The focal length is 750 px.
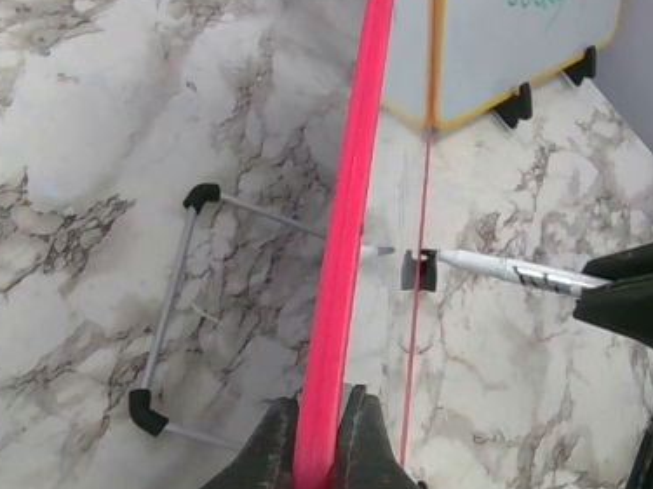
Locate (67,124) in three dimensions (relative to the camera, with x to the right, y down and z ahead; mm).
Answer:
(-142, -65, 428)

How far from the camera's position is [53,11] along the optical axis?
0.460 metres

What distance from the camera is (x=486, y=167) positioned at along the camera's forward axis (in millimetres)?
631

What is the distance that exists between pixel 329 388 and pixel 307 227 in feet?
1.210

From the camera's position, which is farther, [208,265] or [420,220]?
[420,220]

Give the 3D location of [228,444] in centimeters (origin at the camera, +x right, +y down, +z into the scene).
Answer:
(-5.0, 10.3, 38.2)

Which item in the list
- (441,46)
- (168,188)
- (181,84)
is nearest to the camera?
(168,188)

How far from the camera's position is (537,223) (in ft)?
2.086

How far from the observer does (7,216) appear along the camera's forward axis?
383mm

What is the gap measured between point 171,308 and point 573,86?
0.550 m

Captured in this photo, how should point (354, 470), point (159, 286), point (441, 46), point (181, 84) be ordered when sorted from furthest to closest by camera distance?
point (441, 46)
point (181, 84)
point (159, 286)
point (354, 470)

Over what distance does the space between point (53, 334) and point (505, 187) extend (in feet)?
1.319

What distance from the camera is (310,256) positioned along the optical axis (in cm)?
47.6

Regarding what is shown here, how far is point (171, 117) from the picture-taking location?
1.543ft

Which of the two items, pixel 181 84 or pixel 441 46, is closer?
pixel 181 84

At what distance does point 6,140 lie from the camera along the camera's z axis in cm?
40.3

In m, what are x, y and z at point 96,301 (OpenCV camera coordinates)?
(-0.116, 0.030, 0.386)

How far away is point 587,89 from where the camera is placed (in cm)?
80.1

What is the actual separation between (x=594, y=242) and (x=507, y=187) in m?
0.108

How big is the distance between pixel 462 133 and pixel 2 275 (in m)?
0.395

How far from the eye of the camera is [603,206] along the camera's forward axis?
0.710m

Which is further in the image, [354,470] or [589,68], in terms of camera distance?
[589,68]

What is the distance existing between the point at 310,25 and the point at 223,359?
0.294 metres
